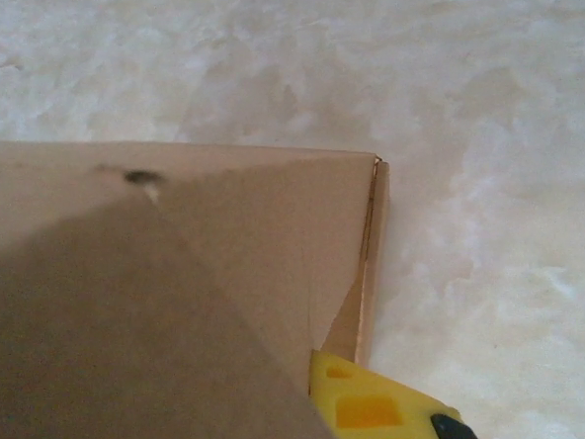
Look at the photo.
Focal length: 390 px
<question>How far does the spot at pixel (532,279) lie from the point of view of this shot?</question>
<answer>18.6 cm.</answer>
<question>How far would I have to move to get from the spot at pixel (4,82) to the spot at pixel (510,275) in a straight line?</question>
<answer>Straight line: 38.8 cm.</answer>
<question>Is it the case that the spot at pixel (4,82) is closer to the camera than the spot at pixel (201,22)?</question>
<answer>No</answer>
<question>distance camera the spot at pixel (510,275)</question>
<answer>18.9 cm or so.</answer>
<question>How far would I have to move to get from the spot at pixel (532,279) to the spot at pixel (460,142) in a straight line?</question>
<answer>The distance is about 7.8 cm.</answer>
<question>From the camera, how far is the spot at pixel (260,73)?</question>
<answer>24.9 cm or so.</answer>
<question>Need depth of the spot at pixel (469,272) from the camera.</question>
<answer>It's 19.5 cm away.</answer>
